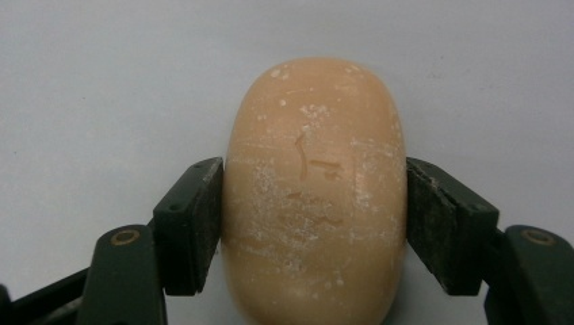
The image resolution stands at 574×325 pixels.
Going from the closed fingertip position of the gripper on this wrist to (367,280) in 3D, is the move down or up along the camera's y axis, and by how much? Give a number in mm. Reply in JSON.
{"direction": "down", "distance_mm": 23}

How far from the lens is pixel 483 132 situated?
105mm

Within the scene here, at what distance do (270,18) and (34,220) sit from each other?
0.123 m

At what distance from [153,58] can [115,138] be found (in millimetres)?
36

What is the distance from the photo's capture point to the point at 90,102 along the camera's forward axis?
0.121m

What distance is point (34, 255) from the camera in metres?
0.113

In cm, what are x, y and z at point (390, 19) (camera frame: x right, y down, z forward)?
(4.1, -5.6, 11.4)

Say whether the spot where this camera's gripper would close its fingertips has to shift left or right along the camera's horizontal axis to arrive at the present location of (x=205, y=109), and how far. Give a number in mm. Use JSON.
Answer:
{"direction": "left", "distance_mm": 41}

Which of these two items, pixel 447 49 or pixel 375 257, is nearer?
pixel 375 257

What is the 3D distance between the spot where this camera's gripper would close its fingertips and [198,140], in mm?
45

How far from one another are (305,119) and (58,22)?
128 millimetres

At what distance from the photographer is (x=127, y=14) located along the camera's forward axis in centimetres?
12.6

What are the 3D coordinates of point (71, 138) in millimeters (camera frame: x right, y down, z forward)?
(-88, -10, 119)

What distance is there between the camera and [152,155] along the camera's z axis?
0.376 ft

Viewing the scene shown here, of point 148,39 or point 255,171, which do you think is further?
point 148,39

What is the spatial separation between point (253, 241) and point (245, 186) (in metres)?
0.014

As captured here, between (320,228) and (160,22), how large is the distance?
4.33 inches

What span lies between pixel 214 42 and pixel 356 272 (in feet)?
0.332

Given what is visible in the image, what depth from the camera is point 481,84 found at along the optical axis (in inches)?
4.22

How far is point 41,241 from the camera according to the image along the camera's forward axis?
0.372 ft

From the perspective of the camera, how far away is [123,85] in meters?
0.120

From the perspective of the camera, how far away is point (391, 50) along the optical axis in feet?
0.369

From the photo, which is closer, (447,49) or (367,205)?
(367,205)

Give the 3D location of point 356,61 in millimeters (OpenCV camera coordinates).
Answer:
(27, -39, 113)

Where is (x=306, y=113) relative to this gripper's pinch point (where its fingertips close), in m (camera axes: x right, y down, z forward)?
(-0.004, -0.019, -0.035)
